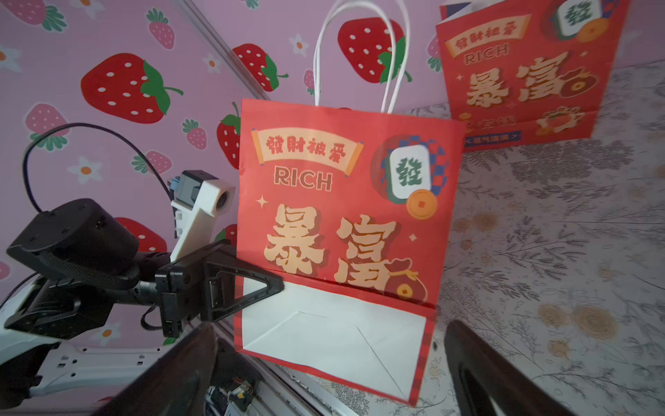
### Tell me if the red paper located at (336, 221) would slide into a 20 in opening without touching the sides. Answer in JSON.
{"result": true}

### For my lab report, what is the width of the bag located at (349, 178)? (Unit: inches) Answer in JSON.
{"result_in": 8.0}

